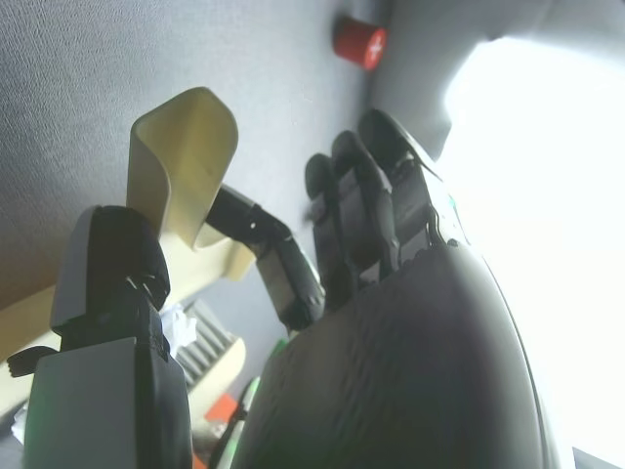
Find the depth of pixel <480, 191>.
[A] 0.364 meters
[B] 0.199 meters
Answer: [A] 0.364 meters
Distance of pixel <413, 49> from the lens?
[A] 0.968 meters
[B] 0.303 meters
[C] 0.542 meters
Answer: [B] 0.303 meters
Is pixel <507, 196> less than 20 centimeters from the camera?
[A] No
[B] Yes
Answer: [A] No
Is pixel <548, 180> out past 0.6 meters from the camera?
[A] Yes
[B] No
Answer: [B] No
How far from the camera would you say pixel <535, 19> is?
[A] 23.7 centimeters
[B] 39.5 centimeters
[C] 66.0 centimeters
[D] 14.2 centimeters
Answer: [A] 23.7 centimeters
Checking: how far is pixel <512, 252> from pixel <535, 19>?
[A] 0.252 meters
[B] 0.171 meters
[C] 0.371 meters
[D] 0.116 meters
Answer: [A] 0.252 meters
